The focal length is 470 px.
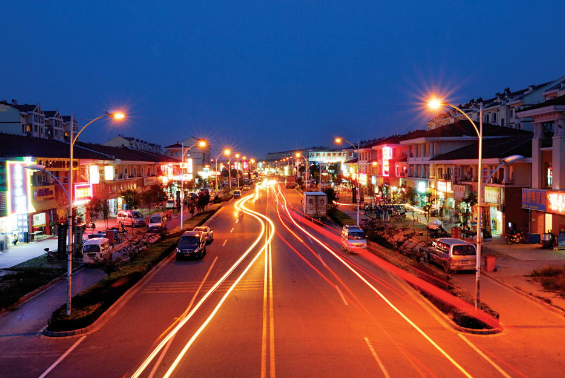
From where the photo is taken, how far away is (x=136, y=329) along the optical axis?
583 inches

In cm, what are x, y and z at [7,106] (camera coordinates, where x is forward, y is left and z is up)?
(3211, 1905, 572)

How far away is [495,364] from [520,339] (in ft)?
8.80

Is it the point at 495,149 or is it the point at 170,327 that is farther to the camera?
the point at 495,149

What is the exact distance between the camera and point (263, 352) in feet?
40.8

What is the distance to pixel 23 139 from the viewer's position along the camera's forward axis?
133ft

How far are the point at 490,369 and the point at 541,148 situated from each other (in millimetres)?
25756

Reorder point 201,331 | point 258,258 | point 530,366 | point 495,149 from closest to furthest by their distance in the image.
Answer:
point 530,366
point 201,331
point 258,258
point 495,149

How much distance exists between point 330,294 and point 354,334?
5.08 meters

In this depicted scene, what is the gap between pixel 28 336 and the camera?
14.5 meters

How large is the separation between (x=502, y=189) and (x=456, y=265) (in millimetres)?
16876

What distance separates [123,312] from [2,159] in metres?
20.1

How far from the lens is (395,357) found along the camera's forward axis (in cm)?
1209

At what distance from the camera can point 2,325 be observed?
52.0 feet

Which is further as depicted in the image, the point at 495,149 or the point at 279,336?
the point at 495,149

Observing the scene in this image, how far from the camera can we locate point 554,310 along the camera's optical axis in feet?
55.7

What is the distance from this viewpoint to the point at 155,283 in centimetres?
2166

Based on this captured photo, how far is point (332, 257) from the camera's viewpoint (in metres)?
28.1

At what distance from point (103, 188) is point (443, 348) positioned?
46.5 meters

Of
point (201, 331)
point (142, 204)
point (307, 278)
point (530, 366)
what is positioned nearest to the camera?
point (530, 366)

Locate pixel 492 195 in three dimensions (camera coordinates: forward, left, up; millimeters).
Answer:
(39334, -17479, -541)

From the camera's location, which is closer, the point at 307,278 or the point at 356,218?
the point at 307,278

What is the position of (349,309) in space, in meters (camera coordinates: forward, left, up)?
(16.72, -2.38, -4.33)
